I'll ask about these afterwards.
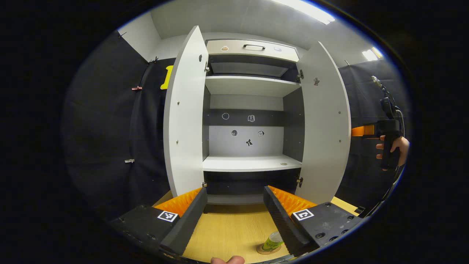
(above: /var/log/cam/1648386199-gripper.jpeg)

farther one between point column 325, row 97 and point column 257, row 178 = Point column 257, row 178
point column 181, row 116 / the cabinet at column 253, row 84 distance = 43.6 cm
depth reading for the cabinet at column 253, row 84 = 55.1 cm
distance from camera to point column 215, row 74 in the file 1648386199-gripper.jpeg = 69.3 cm
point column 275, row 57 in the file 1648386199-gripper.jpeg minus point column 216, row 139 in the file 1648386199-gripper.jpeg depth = -25.8 cm
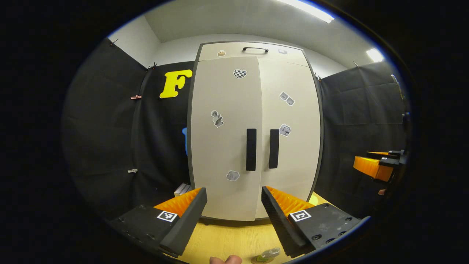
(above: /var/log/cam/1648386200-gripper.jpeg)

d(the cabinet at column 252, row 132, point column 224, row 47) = 48.3 cm
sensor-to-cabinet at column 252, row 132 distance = 31.7 cm
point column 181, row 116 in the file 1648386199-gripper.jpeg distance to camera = 26.6 cm
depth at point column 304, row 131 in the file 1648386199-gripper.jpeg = 48.9 cm
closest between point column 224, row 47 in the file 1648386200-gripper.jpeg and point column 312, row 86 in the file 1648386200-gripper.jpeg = Point column 312, row 86 in the file 1648386200-gripper.jpeg
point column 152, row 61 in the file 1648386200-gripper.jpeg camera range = 84.0 cm
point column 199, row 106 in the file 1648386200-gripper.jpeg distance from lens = 39.6 cm
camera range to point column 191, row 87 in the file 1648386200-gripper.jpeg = 41.0 cm
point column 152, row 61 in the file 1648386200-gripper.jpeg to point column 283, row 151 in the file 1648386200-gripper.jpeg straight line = 156.7 cm
